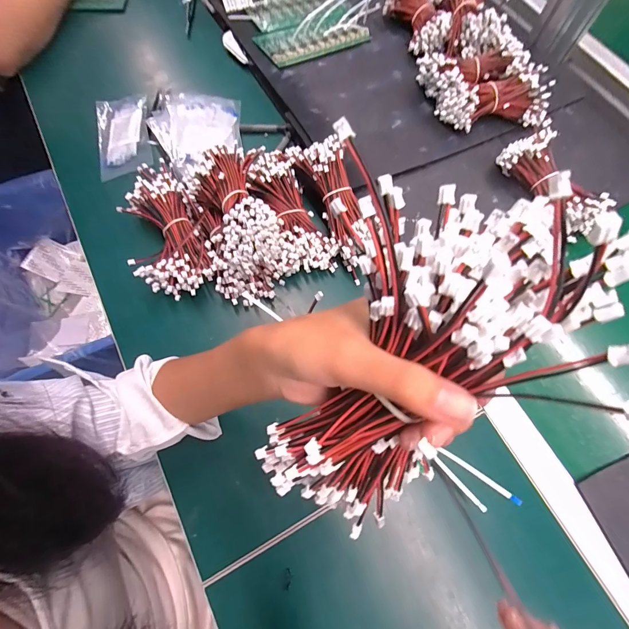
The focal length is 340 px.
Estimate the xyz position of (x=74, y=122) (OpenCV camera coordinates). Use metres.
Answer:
(-0.364, -0.291, 0.511)

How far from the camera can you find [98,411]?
27.3cm

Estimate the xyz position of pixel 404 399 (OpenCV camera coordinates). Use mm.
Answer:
(35, 33, 131)

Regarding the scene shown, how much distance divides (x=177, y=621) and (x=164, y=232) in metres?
0.438

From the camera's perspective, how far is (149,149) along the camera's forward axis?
49.1 cm

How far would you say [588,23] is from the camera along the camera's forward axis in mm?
593

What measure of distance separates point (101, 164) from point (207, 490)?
1.521 ft

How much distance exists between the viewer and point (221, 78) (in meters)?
0.607

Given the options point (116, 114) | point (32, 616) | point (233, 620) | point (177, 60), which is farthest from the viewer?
point (177, 60)

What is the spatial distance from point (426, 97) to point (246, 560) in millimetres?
688

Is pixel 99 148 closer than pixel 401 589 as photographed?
No

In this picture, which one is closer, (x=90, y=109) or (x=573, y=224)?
(x=573, y=224)

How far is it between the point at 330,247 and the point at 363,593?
0.371m

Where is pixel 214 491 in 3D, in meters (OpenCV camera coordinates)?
(-0.105, 0.186, 0.354)

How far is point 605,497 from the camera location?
0.360 m

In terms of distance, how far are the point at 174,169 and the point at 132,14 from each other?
14.99 inches

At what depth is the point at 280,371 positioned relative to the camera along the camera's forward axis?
18.0 centimetres

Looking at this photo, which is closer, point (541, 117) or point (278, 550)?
point (278, 550)

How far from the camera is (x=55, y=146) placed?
1.666 ft

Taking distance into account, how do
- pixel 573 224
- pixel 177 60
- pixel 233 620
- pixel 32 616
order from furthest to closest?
pixel 177 60
pixel 573 224
pixel 233 620
pixel 32 616

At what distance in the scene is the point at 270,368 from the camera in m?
0.184

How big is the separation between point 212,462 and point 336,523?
0.145 meters

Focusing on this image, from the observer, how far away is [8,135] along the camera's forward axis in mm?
635
